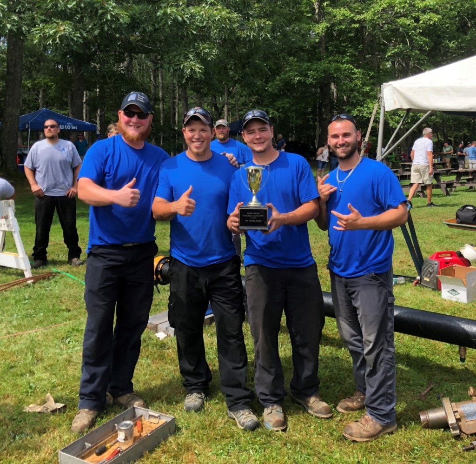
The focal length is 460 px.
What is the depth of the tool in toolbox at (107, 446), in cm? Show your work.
Edges: (95, 454), (116, 439)
True size ≈ 16.3 cm
Size in the image = √((116 - 95)² + (454 - 439)²) = 26 px
Depth = focal length × true size / size in the image = 460 × 16.3 / 26 = 288.4 cm
